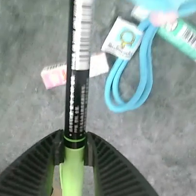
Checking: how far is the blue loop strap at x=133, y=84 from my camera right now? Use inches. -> It's 8 inches away.
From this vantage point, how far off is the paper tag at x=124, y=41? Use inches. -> Its depth is about 8 inches.
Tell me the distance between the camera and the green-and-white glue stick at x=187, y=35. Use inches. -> It's 7 inches away.
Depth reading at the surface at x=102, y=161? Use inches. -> 4 inches, roughly.
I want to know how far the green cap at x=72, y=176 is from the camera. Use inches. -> That's 5 inches.
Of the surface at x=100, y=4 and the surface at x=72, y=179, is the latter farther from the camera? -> Nope.
